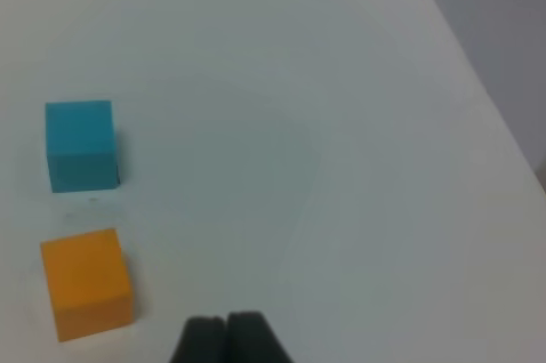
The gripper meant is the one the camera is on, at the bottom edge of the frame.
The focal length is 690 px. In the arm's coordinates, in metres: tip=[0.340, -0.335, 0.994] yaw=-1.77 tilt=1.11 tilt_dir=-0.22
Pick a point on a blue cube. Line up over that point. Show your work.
Blue cube: at (81, 135)
Spot straight below the gripper: below the picture
Offset right in the picture ~ -0.055 m
Offset up in the picture ~ 0.237 m
Picture right, in the arm's axes = (cos(yaw), sin(yaw)) = (cos(-1.77), sin(-1.77)) = (-0.198, -0.980)
Picture up, in the arm's axes = (-sin(yaw), cos(yaw)) = (0.980, -0.198)
Move = offset right * picture right + offset up * picture up = -0.055 * (-0.198, -0.980) + 0.237 * (0.980, -0.198) = (0.243, 0.007) m
Goal = tip + move = (0.340, -0.335) + (0.243, 0.007) = (0.583, -0.328) m
Length of the move = sqrt(0.243**2 + 0.007**2) = 0.243 m
Lined up before the move (within 0.02 m)? 0.243 >= 0.02, so no
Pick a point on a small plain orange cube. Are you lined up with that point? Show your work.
Small plain orange cube: at (91, 293)
Spot straight below the gripper: below the picture
Offset right in the picture ~ -0.041 m
Offset up in the picture ~ 0.131 m
Picture right, in the arm's axes = (cos(yaw), sin(yaw)) = (cos(-1.77), sin(-1.77)) = (-0.198, -0.980)
Picture up, in the arm's axes = (-sin(yaw), cos(yaw)) = (0.980, -0.198)
Move = offset right * picture right + offset up * picture up = -0.041 * (-0.198, -0.980) + 0.131 * (0.980, -0.198) = (0.136, 0.014) m
Goal = tip + move = (0.340, -0.335) + (0.136, 0.014) = (0.476, -0.321) m
Length of the move = sqrt(0.136**2 + 0.014**2) = 0.137 m
Lined up (within 0.02 m)? 0.137 >= 0.02, so no
